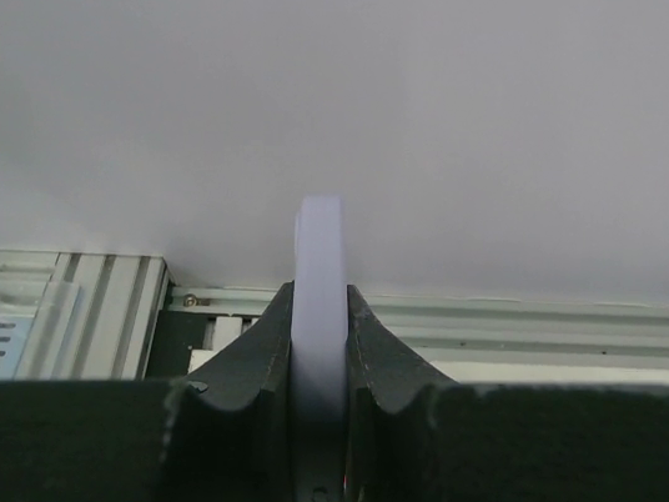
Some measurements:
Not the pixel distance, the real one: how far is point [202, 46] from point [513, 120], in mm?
Roughly 168 mm
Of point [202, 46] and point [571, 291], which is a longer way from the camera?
Point [571, 291]
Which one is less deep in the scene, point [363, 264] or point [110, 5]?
Point [110, 5]
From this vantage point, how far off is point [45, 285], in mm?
Roughly 400 mm
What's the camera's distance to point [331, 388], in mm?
Roughly 100 mm
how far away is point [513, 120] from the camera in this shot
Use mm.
Roughly 267 mm
